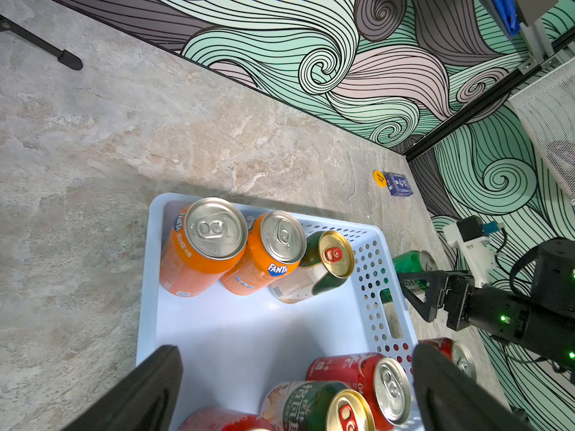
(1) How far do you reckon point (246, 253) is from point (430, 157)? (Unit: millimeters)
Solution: ~807 mm
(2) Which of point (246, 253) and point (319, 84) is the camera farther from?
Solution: point (319, 84)
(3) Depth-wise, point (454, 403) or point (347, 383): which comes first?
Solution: point (454, 403)
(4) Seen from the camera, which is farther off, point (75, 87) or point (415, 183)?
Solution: point (415, 183)
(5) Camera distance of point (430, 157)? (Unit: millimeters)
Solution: ~808 mm
